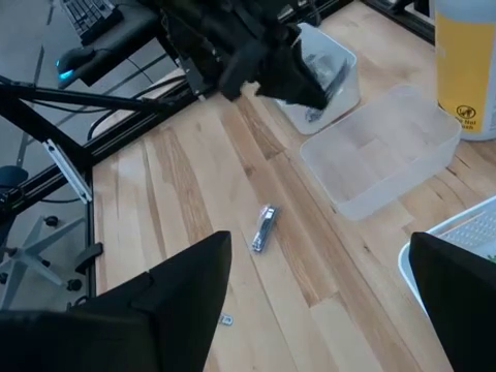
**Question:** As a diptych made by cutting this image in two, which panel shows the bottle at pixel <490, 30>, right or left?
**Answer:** right

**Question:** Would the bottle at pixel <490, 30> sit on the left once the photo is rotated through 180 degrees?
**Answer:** yes

